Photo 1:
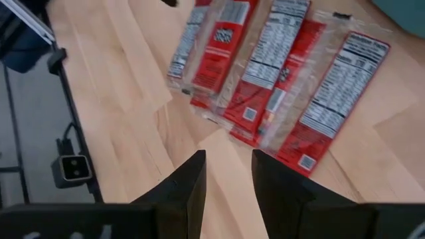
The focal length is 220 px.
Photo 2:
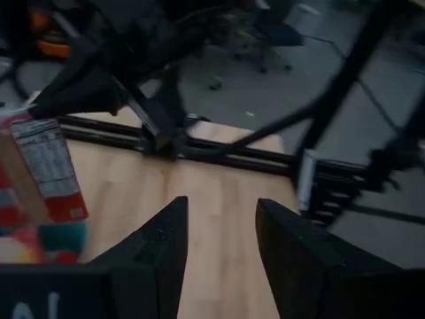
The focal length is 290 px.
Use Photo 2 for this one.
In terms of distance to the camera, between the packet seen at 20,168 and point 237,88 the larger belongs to point 237,88.
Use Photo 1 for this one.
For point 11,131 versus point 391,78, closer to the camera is point 391,78.
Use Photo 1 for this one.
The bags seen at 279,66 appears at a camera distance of 0.235 m.
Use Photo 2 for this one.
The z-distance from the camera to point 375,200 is 2.227 m.
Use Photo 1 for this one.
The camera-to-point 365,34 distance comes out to 0.221 m.
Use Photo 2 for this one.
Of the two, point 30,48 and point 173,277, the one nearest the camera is point 173,277.
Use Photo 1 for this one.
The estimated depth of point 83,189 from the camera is 0.370 m.
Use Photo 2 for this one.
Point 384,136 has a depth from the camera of 3.055 m.
